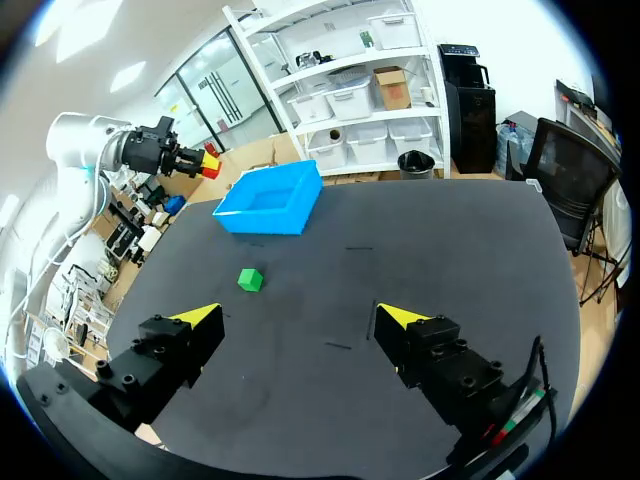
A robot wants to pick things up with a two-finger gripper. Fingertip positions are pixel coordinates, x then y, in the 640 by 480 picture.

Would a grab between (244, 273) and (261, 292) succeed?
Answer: Yes

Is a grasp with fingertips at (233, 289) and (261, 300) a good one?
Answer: No

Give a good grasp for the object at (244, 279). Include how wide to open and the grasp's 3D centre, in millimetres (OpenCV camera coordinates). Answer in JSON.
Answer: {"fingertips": [[238, 297], [255, 266]], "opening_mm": 69, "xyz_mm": [-112, 89, 375]}

